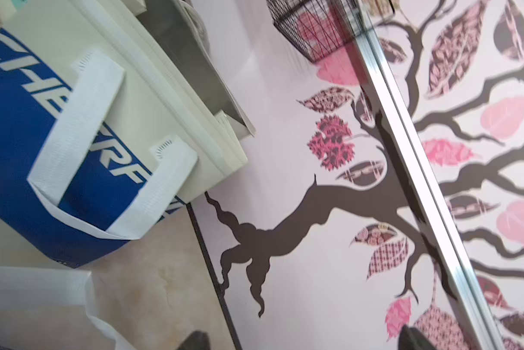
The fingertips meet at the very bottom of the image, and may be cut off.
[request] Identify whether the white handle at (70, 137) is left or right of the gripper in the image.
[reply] Left.
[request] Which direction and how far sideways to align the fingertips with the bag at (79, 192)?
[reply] 22.1 centimetres left.
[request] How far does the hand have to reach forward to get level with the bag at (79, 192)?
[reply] About 18.4 centimetres.
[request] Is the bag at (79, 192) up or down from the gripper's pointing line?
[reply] Down.
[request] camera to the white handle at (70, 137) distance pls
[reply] About 22.6 centimetres.
